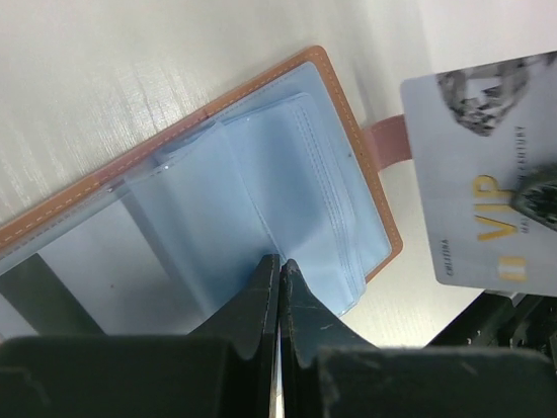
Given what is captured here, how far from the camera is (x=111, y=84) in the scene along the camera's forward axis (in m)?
0.12

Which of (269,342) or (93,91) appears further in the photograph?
(93,91)

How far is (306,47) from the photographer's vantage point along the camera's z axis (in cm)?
15.6

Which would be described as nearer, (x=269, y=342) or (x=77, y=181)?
(x=269, y=342)

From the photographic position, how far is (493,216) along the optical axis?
0.439ft

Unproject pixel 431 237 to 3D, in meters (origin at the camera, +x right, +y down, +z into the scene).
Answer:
(0.059, 0.011, 0.152)

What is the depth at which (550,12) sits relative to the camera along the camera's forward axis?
25.9 cm

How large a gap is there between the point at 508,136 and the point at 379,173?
0.07 meters

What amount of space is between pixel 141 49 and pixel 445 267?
0.14 m

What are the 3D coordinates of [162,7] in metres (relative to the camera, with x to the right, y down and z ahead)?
(-0.037, -0.064, 0.125)

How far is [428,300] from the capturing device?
0.22m

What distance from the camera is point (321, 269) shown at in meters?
0.16

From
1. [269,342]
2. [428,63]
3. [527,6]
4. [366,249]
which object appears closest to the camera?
[269,342]

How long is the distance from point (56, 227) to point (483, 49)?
0.23 metres

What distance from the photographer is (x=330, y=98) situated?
0.520 ft

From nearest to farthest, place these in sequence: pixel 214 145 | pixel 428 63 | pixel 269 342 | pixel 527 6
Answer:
1. pixel 269 342
2. pixel 214 145
3. pixel 428 63
4. pixel 527 6

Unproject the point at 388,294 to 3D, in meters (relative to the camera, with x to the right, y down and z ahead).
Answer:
(0.055, 0.043, 0.198)

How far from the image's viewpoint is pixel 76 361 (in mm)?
32

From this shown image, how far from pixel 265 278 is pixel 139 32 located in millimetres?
85

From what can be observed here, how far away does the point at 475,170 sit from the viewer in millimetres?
129

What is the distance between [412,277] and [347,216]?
0.07m

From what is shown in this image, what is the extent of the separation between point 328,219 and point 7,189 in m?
0.11
